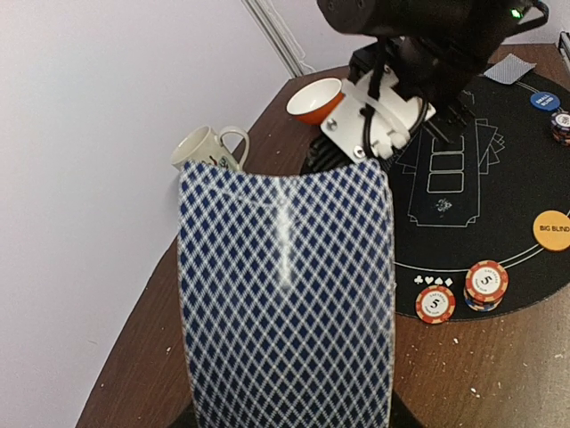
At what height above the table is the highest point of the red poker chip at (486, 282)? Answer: The top of the red poker chip at (486, 282) is 3 cm above the table.
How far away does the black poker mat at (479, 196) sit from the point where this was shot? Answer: The depth of the black poker mat at (479, 196) is 30 cm.
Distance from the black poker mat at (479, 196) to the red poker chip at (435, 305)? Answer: The black poker mat at (479, 196) lies at a distance from the red poker chip at (435, 305) of about 14 cm.
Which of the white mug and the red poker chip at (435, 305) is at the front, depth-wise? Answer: Of the white mug and the red poker chip at (435, 305), the one in front from the camera's view is the red poker chip.
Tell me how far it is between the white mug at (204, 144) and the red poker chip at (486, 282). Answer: The actual distance between the white mug at (204, 144) and the red poker chip at (486, 282) is close to 43 cm.
